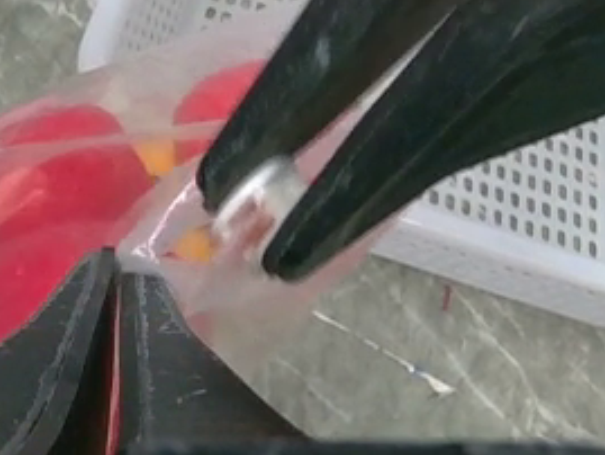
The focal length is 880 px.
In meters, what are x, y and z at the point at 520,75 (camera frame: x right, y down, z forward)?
(0.025, -0.018, 0.107)

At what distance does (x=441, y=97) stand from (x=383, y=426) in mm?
364

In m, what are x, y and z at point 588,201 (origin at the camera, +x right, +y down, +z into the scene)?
(0.163, -0.016, 0.544)

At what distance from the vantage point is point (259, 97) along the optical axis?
111mm

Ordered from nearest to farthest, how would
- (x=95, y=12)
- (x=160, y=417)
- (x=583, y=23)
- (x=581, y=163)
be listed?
(x=160, y=417) < (x=583, y=23) < (x=95, y=12) < (x=581, y=163)

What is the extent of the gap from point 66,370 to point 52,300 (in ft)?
0.088

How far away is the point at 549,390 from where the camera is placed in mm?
487

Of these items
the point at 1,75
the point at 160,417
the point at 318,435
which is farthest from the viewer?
the point at 1,75

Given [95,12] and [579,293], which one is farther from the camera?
[579,293]

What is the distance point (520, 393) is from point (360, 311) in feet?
0.297

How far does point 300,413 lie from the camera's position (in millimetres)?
439

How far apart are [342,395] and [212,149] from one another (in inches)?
13.73

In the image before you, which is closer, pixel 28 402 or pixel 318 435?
pixel 28 402

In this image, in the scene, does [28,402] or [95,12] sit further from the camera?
[95,12]

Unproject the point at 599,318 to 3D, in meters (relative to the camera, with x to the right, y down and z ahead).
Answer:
(0.150, 0.046, 0.488)

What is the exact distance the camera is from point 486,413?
1.544 ft

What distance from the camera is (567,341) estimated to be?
50.6 centimetres

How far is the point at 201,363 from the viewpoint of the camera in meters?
0.097

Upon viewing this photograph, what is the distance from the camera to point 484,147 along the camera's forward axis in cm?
12.8

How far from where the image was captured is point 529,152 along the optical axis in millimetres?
550

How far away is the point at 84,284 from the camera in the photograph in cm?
12.4

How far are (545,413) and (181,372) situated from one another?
0.417m

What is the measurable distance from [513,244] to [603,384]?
147mm
